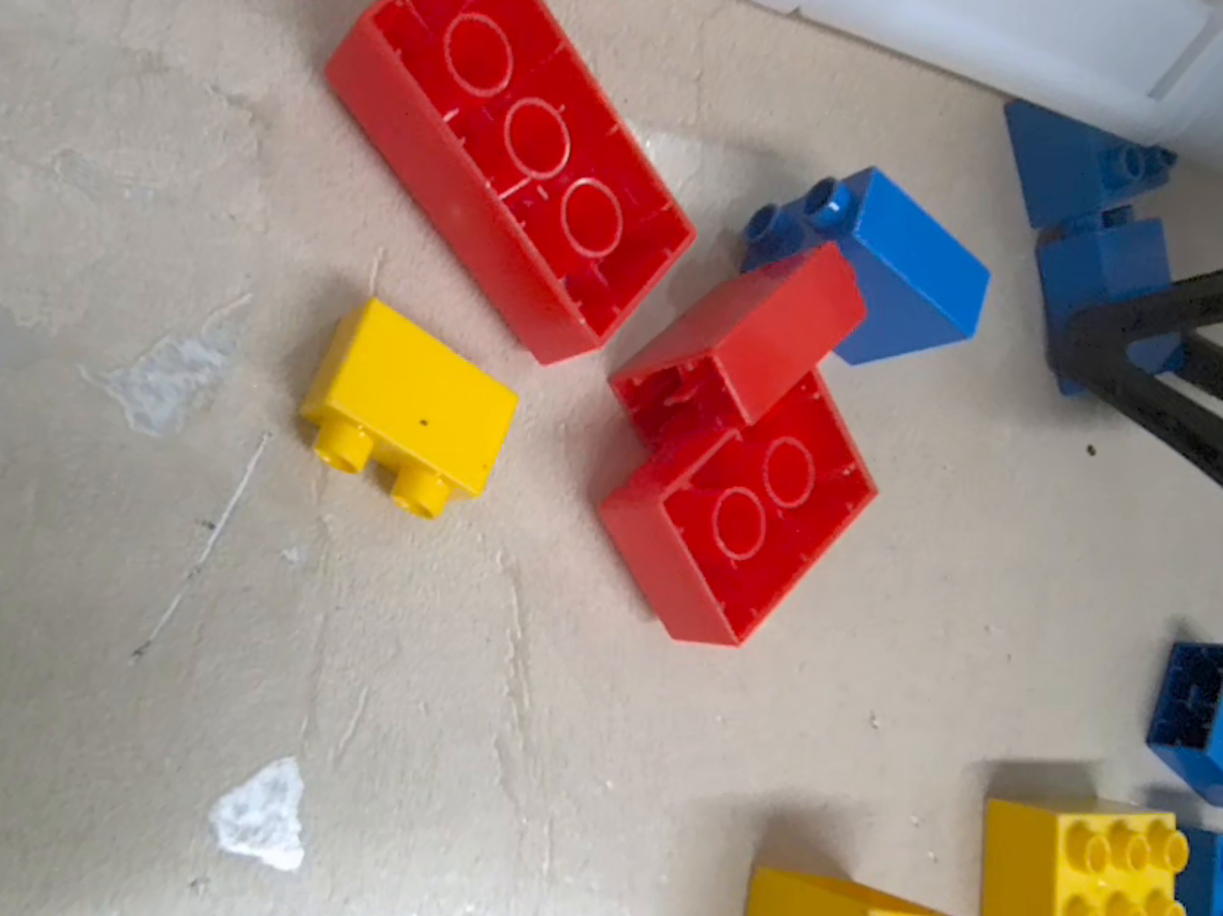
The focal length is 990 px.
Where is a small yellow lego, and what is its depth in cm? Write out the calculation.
Pixel: (408, 405)
Edges: (323, 364), (494, 464)
Apparent size = √((494 − 323)² + (464 − 364)²) = 198 px
Physical size ≈ 3.3 cm
Depth = focal length × physical size / apparent size = 990 × 3.3 / 198 = 16.5 cm
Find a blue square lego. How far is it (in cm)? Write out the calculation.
Pixel: (926, 283)
Edges: (798, 204), (947, 343)
Apparent size = √((947 − 798)² + (343 − 204)²) = 204 px
Physical size ≈ 4.3 cm
Depth = focal length × physical size / apparent size = 990 × 4.3 / 204 = 20.9 cm
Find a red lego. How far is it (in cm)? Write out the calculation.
Pixel: (467, 88)
Edges: (426, 215), (598, 88)
Apparent size = √((598 − 426)² + (215 − 88)²) = 214 px
Physical size ≈ 3.7 cm
Depth = focal length × physical size / apparent size = 990 × 3.7 / 214 = 17.1 cm
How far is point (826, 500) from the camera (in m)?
0.200
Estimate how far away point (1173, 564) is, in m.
0.286
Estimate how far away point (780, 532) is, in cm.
19.6
